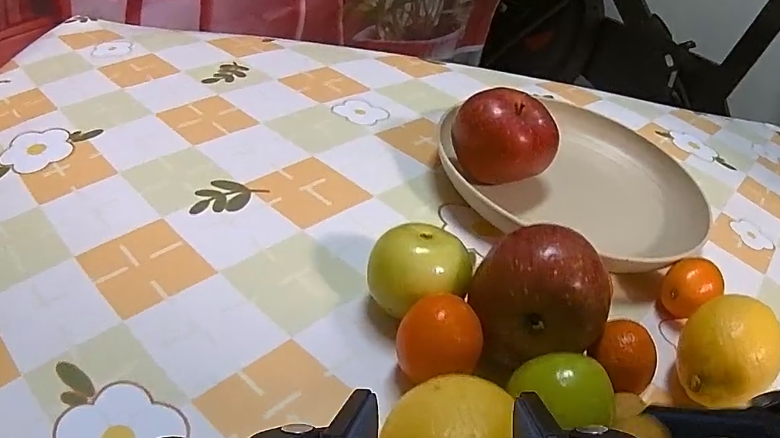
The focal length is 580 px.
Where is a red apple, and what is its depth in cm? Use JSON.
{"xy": [503, 130], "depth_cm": 34.0}
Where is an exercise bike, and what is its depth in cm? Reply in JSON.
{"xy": [551, 29], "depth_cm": 139.7}
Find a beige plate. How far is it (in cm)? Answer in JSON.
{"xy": [610, 186], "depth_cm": 41.4}
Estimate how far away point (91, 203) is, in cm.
28.9
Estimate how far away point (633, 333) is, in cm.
25.5
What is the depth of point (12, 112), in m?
0.34
